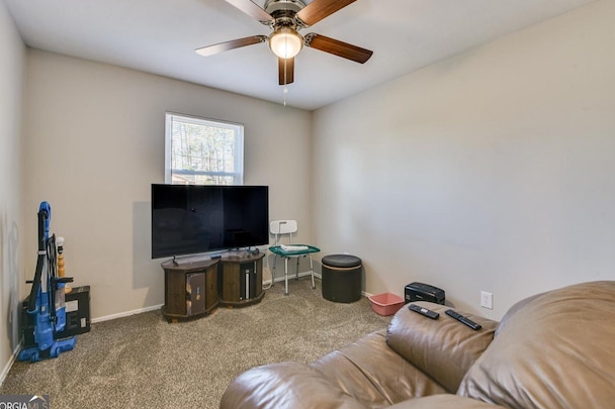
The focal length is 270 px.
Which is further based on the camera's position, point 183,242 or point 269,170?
point 269,170

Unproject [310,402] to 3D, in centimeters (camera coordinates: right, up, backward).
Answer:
(1, -54, -76)

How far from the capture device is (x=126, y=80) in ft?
9.36

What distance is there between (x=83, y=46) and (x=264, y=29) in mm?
1660

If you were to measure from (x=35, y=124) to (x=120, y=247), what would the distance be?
1.34 metres

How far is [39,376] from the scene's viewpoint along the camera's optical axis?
1.94 m

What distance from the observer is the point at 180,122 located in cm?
321

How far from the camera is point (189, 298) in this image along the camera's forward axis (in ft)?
9.14

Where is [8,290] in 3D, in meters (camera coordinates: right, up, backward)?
(-2.22, -0.64, -2.06)

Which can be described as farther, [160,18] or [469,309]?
[469,309]

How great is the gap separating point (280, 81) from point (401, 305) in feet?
8.45

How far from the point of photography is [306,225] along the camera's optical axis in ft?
14.2

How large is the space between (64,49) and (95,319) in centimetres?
257

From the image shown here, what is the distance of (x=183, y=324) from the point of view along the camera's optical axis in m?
2.73

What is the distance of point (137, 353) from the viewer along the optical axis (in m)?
2.23

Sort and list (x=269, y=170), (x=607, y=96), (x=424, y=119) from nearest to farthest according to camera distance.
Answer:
(x=607, y=96) < (x=424, y=119) < (x=269, y=170)

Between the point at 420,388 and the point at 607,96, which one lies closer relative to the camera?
the point at 420,388

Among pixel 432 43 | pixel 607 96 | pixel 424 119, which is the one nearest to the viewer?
pixel 607 96

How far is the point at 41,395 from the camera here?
1763 mm

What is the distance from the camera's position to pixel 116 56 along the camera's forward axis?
8.47 ft

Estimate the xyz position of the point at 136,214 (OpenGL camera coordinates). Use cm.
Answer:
(-184, -11, -295)

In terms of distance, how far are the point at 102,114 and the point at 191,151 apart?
90 centimetres

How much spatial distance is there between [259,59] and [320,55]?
59 cm
